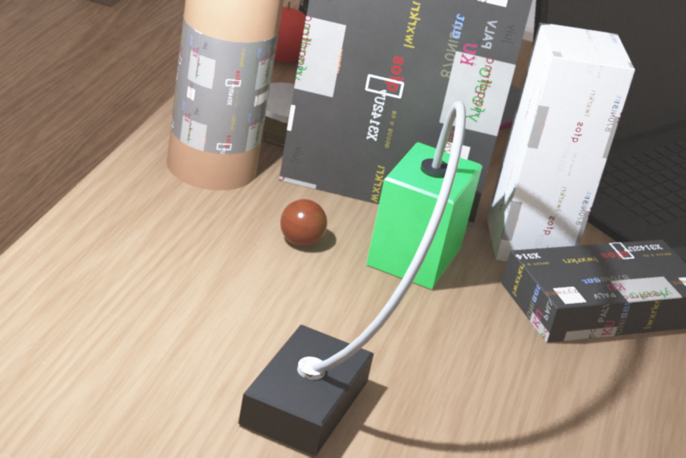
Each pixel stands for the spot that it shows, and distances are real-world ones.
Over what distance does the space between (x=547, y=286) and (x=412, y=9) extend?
10.78 inches

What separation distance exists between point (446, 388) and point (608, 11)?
516 millimetres

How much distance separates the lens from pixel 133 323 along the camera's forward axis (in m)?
1.074

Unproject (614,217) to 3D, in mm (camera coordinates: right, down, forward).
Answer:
(272, -12, 1335)

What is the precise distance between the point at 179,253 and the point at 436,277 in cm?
22.9

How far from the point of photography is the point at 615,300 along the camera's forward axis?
115.7 cm

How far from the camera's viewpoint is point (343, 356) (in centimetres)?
98.1

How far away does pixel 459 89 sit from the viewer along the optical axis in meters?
1.224

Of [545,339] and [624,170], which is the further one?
[624,170]

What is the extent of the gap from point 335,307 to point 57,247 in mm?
244

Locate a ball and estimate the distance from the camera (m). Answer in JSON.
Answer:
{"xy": [304, 222], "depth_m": 1.186}

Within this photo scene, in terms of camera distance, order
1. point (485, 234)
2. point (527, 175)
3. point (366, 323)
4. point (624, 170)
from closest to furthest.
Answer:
point (366, 323) < point (527, 175) < point (485, 234) < point (624, 170)

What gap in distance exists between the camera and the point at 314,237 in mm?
1193

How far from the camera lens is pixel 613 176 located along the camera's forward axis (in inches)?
55.48

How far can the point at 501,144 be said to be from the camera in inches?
57.22

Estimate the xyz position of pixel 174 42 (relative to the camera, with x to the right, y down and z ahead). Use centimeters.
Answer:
(-42.8, -47.2, 338.2)

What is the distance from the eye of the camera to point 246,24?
3.879 ft

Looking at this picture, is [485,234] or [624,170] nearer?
[485,234]
